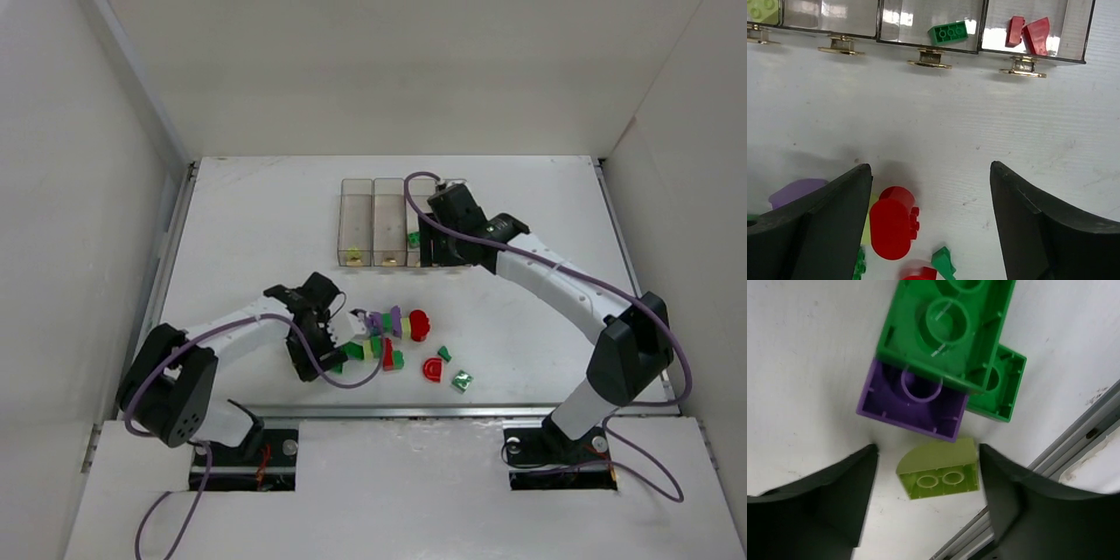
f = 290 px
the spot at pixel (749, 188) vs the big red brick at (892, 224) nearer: big red brick at (892, 224)
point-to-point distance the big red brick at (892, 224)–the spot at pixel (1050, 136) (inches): 6.9
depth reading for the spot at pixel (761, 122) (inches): 12.3
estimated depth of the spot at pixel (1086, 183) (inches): 11.5
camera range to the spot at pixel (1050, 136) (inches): 11.2
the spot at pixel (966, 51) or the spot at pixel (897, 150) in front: spot at pixel (966, 51)
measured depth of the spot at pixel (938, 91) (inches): 11.3
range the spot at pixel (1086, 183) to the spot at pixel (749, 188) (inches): 14.6
